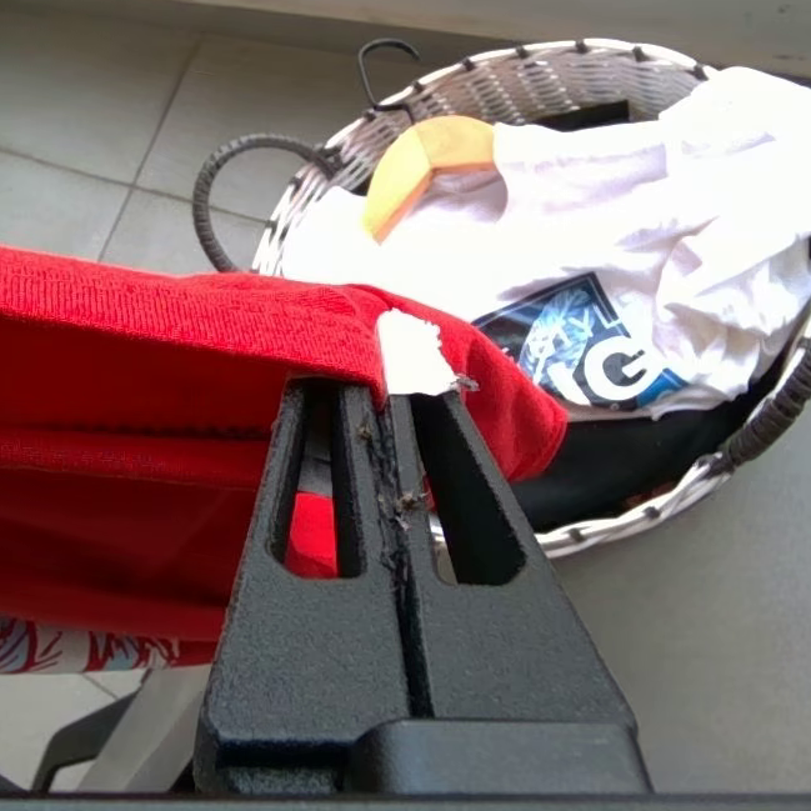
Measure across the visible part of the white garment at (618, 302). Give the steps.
Real size ≈ 18.6 cm
Edges: (578, 131), (645, 412)
Apparent size = √((645 − 578)² + (412 − 131)²) = 289 px
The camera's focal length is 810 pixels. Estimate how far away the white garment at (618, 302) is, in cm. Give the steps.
Depth = focal length × real size / apparent size = 810 × 18.6 / 289 = 52.1 cm
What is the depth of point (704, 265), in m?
0.45
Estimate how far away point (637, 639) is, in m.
0.74
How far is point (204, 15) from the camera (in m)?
1.12
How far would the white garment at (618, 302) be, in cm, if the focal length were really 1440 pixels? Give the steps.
Depth = focal length × real size / apparent size = 1440 × 18.6 / 289 = 92.7 cm
